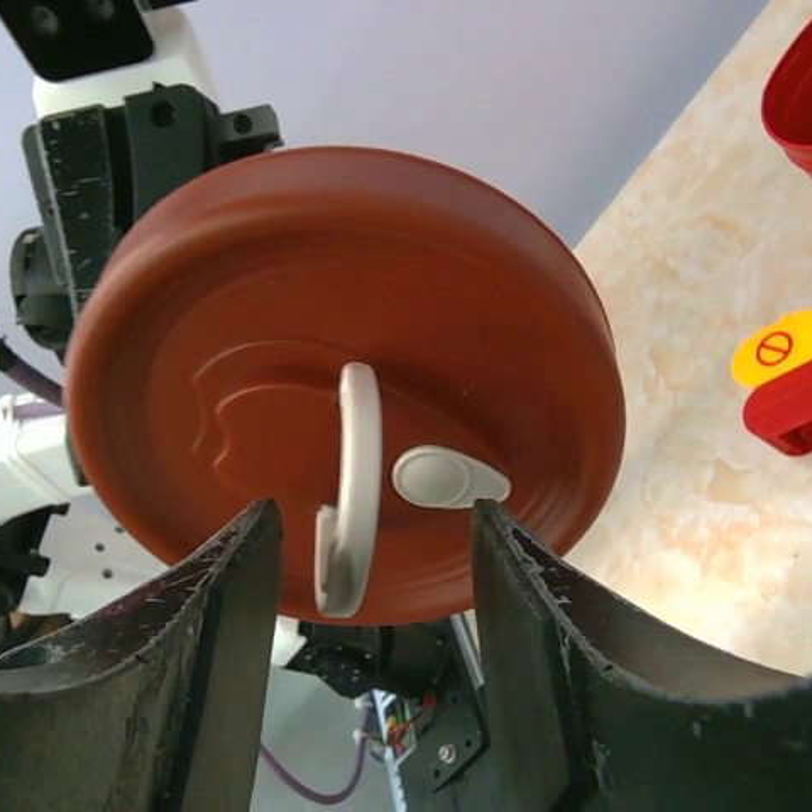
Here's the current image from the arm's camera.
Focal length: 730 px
distance, fingertips to the yellow block seen at 801,339:
0.381 metres.
forward gap from fingertips along the gripper's pointing direction to the red bowl-shaped lid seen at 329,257:
0.026 metres.
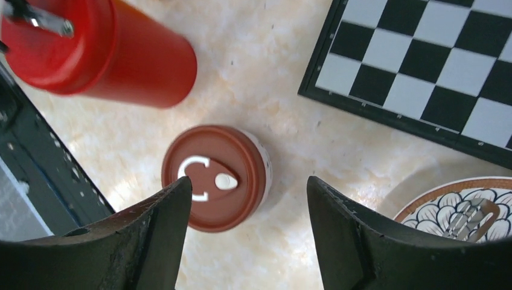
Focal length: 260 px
distance, fingertips to the tall red cup:
0.169 metres.
forward gap from fingertips along the gripper's pointing direction to the red lid seen at 59,63:
0.101 metres.
